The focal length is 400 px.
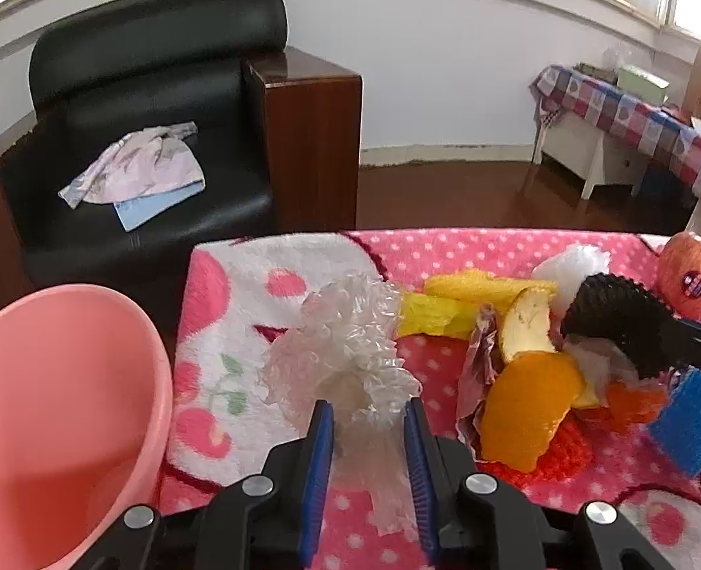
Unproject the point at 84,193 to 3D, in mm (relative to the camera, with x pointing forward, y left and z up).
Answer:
(684, 561, 201)

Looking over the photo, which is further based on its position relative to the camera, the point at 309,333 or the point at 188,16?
the point at 188,16

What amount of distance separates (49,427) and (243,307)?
0.224m

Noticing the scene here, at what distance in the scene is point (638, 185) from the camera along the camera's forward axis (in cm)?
157.7

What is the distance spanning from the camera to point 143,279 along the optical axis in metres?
0.691

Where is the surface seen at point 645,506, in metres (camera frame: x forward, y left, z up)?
(0.160, -0.177, -0.131)

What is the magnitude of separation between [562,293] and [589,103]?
156.1 centimetres

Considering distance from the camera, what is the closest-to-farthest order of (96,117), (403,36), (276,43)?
(96,117) → (276,43) → (403,36)

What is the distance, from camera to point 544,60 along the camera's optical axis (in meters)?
1.451

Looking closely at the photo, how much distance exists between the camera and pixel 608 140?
1.347 metres

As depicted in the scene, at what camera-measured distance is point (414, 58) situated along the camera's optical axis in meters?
1.347

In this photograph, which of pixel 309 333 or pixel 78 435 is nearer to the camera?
pixel 309 333

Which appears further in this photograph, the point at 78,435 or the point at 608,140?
the point at 608,140

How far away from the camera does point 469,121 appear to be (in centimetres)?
159.8

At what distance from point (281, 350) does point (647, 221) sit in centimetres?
195.6

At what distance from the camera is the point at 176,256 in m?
0.687

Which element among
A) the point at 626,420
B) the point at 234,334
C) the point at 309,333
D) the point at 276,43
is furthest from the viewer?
the point at 276,43

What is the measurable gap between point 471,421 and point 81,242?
2.425 feet

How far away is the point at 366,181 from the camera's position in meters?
1.522

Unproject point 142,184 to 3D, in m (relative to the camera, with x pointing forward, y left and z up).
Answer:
(0.705, 0.421, 0.208)

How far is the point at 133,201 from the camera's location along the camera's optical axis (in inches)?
26.88

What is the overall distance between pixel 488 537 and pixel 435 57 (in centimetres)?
164.3

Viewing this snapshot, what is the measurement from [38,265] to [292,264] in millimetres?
644
